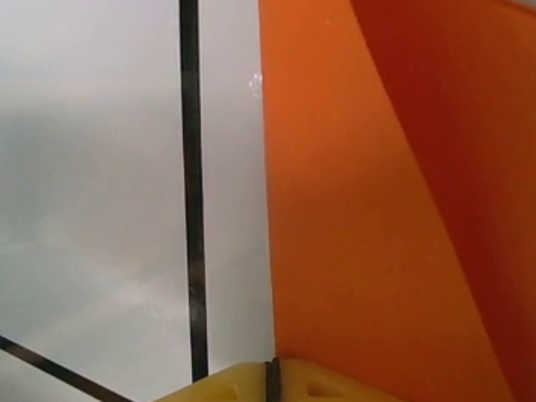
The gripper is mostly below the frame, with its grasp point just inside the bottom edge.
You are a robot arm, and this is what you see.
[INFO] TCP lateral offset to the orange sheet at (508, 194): right by 0.026m
